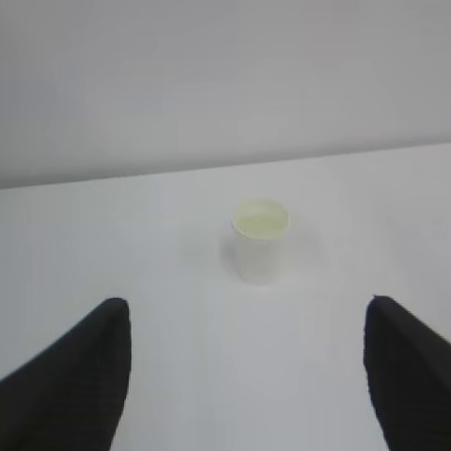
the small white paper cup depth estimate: 21.0 inches
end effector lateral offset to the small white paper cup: Right: 0.8 inches
